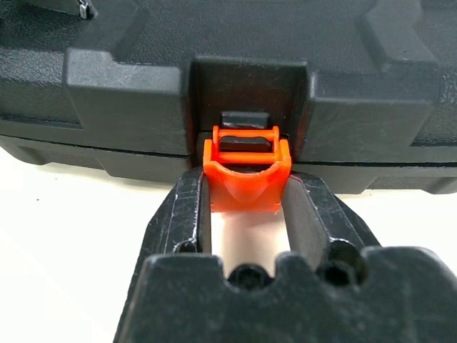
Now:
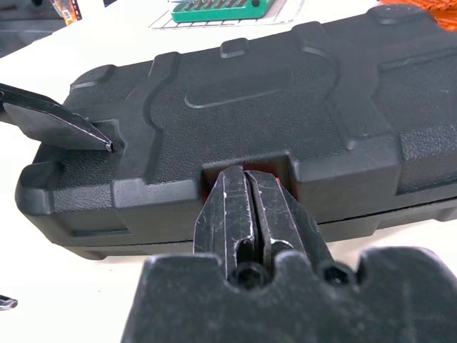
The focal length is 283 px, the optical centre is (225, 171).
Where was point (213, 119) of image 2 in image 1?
[215, 12]
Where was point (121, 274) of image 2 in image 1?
[61, 186]
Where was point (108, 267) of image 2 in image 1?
[47, 177]
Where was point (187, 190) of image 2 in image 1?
[169, 79]
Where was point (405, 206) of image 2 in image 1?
[415, 162]
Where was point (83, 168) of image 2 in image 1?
[30, 30]
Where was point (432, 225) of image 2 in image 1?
[421, 197]
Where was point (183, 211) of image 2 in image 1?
[157, 108]
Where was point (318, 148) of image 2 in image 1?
[344, 65]
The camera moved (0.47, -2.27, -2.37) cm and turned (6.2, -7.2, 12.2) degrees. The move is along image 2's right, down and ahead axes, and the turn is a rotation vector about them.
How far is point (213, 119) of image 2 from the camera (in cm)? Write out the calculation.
Match in image 1: (215, 12)
Lens distortion: small
With the camera's turn undone = (215, 12) rotated by (-6.2, 7.2, -12.2) degrees = (222, 52)
Disparity in y = 52 − 119 = -67 px
Pixels from centre = 52 − 171 = -119 px
Depth = (focal length × move down − pixels from centre × move ahead) / disparity = (283 × (-2.27) − (-119) × (-2.37)) / (-67) = (-642.41 − 282.03) / (-67) = -924.44 / (-67) = 13.8 cm
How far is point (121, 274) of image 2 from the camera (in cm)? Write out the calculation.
Match in image 1: (61, 186)
Lens distortion: small
With the camera's turn undone = (61, 186) rotated by (-6.2, 7.2, -12.2) degrees = (113, 244)
Disparity in y = 244 − 274 = -30 px
Pixels from centre = 244 − 171 = 73 px
Depth = (focal length × move down − pixels from centre × move ahead) / disparity = (283 × (-2.27) − 73 × (-2.37)) / (-30) = (-642.41 − (-173.01)) / (-30) = -469.4 / (-30) = 15.6 cm
